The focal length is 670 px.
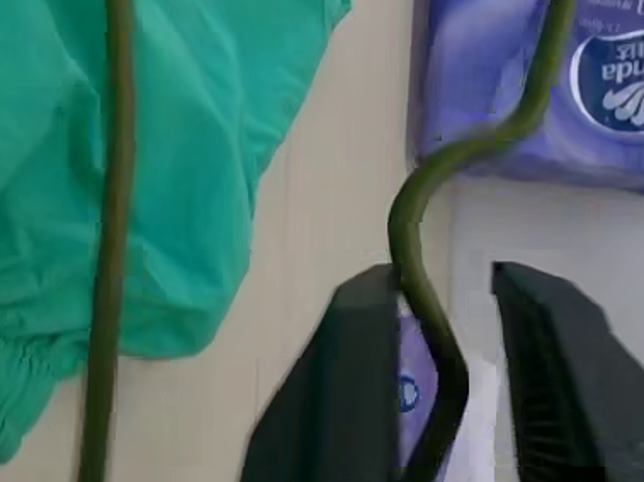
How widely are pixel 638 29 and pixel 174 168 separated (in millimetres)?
473

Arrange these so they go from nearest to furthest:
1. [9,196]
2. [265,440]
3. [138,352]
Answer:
[265,440], [9,196], [138,352]

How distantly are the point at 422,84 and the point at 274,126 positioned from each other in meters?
0.277

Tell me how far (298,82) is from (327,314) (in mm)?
260

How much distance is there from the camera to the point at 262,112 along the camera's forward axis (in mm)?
305

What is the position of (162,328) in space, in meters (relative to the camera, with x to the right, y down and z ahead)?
(-0.055, 0.030, 0.238)

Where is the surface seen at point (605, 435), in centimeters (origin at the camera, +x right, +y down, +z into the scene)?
(2.7, 1.9, 6.2)

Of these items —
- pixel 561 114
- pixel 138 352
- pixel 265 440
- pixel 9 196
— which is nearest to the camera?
pixel 265 440

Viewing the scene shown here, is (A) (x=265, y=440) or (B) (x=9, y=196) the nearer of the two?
(A) (x=265, y=440)

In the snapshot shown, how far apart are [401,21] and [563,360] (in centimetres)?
50.1

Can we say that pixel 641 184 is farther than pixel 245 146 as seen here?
Yes

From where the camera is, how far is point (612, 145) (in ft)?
1.781

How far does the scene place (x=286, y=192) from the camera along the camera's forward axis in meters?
0.343

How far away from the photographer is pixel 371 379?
0.230 feet

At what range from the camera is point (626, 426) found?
0.207ft

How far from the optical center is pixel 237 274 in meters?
0.259

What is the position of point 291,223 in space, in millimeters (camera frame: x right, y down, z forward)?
(-15, -9, 352)

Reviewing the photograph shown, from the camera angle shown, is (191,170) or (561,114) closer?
(191,170)

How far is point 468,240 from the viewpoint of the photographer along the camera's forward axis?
69.0cm

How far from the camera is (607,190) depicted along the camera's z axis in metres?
0.648

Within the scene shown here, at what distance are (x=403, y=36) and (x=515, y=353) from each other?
0.493 metres

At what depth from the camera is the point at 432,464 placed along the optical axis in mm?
103
